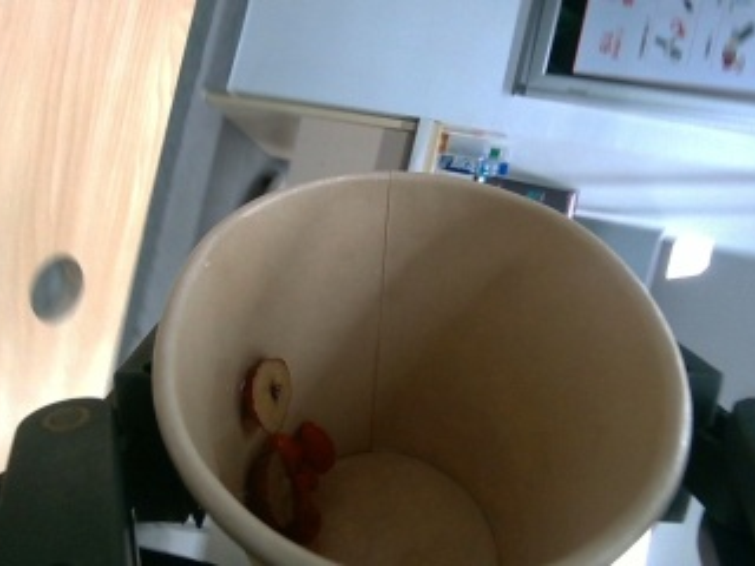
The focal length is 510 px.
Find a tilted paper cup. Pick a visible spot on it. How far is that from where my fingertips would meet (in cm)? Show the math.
Where the fingertips would meet: at (388, 312), depth ≈ 11.2 cm
Tilted paper cup: at (428, 380), depth ≈ 13.5 cm
Ahead = object depth - fingertip depth = 13.5 - 11.2 = 2.3 cm
Right of the fingertips ≈ 1.2 cm
Down from the fingertips ≈ 1.9 cm
Total distance = √(ahead² + right² + down²) = √(2.3² + 1.2² + 1.9²) = 3.2 cm
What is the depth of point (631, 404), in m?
0.076
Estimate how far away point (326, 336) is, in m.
0.121
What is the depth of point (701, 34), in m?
1.263
